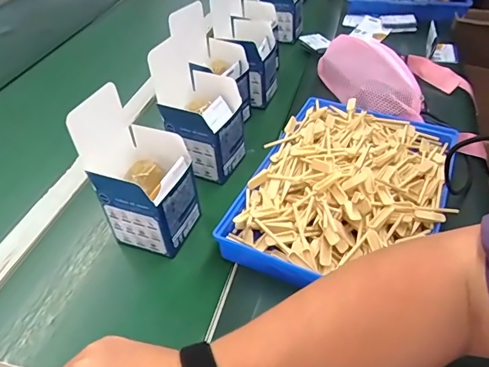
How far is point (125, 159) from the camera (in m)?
0.439
